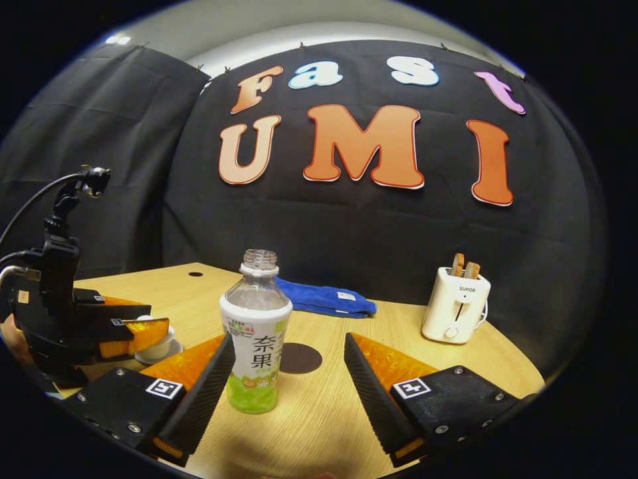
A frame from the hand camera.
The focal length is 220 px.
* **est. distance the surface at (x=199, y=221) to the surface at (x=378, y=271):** 0.667 metres
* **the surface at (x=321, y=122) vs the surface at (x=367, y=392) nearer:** the surface at (x=367, y=392)
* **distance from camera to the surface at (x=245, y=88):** 0.697 metres
